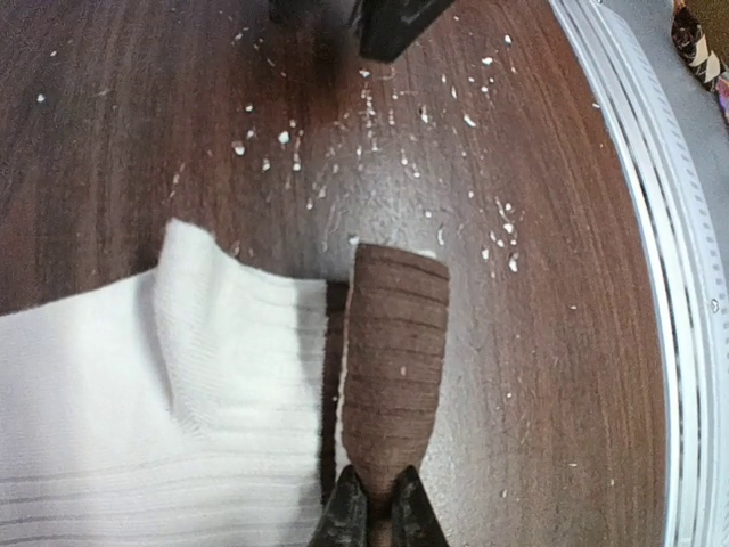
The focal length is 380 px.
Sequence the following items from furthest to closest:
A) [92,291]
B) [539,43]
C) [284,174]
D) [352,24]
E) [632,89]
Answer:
[632,89] → [539,43] → [352,24] → [284,174] → [92,291]

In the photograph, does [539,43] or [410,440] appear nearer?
[410,440]

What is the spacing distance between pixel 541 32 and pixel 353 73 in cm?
14.9

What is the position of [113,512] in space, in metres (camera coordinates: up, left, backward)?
(-0.060, 0.069, -0.073)

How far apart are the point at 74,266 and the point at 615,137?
265 millimetres

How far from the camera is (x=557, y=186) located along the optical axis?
15.5cm

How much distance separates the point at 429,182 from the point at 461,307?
0.044 metres

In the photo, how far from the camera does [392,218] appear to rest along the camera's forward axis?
4.78 inches

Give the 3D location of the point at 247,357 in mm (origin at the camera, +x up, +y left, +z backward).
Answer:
(-19, 33, -96)

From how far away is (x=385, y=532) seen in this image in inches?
3.15

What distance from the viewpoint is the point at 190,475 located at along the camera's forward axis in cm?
8.4

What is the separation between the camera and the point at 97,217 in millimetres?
89

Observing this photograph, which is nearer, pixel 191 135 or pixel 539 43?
pixel 191 135

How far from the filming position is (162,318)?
8.2 cm

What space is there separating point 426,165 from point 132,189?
3.82 inches

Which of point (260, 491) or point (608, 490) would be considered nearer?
point (260, 491)

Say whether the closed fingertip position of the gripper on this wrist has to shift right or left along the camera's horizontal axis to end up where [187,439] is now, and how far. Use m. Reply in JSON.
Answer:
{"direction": "left", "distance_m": 0.049}

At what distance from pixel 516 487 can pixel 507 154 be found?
13.0 cm

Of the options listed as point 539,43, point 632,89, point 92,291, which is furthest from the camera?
point 632,89

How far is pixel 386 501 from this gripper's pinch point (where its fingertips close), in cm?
1.1

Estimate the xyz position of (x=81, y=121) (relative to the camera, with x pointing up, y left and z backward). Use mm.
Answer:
(52, 94, -90)

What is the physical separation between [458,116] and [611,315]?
11.1 centimetres

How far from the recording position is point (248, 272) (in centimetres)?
10.1

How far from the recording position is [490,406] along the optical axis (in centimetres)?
12.0

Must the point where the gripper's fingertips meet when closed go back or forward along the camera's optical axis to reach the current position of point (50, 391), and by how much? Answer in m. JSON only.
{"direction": "back", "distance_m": 0.019}

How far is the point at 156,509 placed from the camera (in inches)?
3.07

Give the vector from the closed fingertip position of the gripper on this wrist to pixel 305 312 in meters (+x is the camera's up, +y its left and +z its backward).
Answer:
(0.045, 0.020, -0.012)
